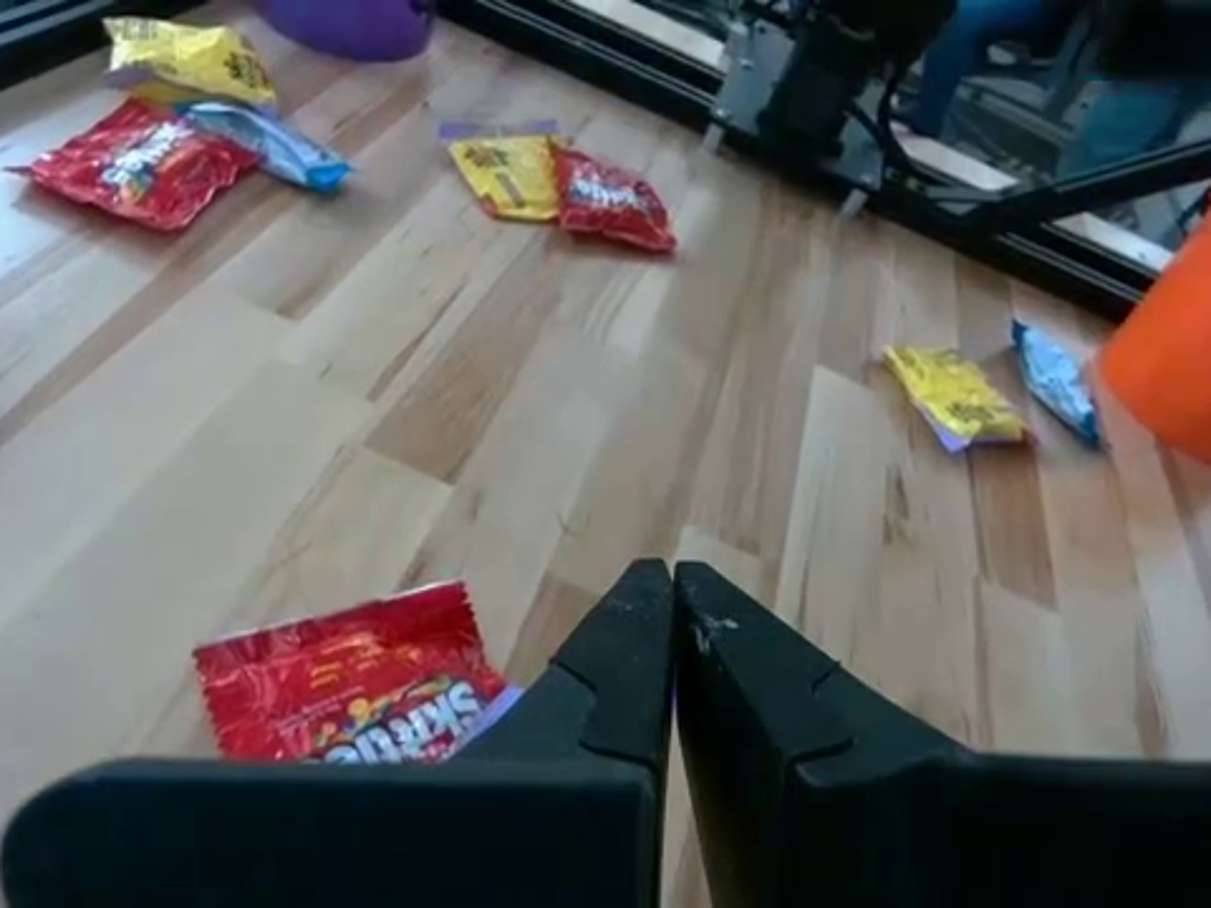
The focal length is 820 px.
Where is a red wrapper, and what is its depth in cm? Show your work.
Location: (359, 684)
Edges: (218, 729), (484, 660)
Size in pixels = √((484 - 218)² + (729 - 660)²) = 275 px
Physical size ≈ 7.8 cm
Distance = focal length × physical size / size in pixels = 820 × 7.8 / 275 = 23.3 cm
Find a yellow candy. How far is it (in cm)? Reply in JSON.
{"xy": [175, 61], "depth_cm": 39.7}
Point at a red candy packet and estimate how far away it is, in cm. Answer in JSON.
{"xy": [611, 205], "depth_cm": 45.5}
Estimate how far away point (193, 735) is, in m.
0.23
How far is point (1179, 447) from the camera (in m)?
0.49
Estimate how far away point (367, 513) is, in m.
0.29
